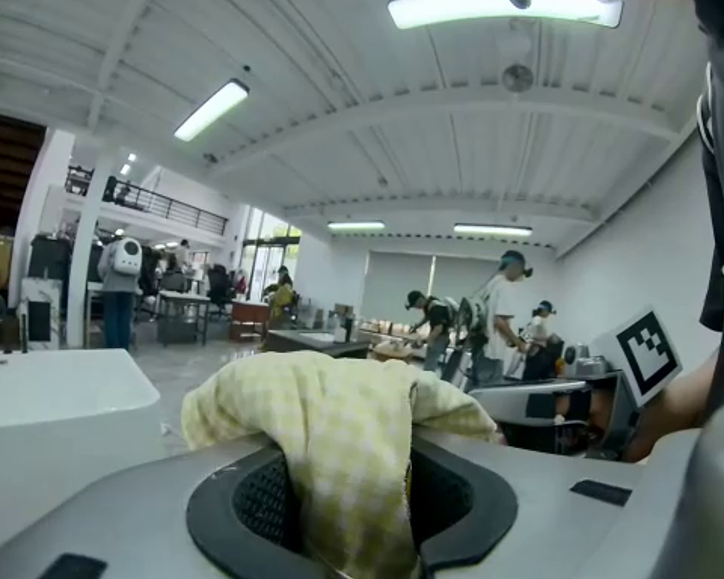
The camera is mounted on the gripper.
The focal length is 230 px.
What's the z-distance of the surface at 329,309 from the camera?
Answer:
Depth: 16 feet.
Report the depth value at the surface at 459,240.
Answer:
Its depth is about 15 feet.
Which is further into the scene, the surface at 245,148 or the surface at 233,347?
Answer:
The surface at 233,347 is farther.
Find the depth of the surface at 344,234.
Answer:
17 feet or so.
Let me know the depth of the surface at 352,237.
Answer:
Close to 16 feet.
What depth does the camera see the surface at 355,147 at?
Answer:
I'd say 8 feet.
I want to know how far the surface at 233,347 is from the surface at 459,240.
Answer:
I'd say 15 feet.
Estimate, in the real 3D scene, the distance from the surface at 245,148 to the surface at 355,147.
Answer:
Roughly 5 feet.
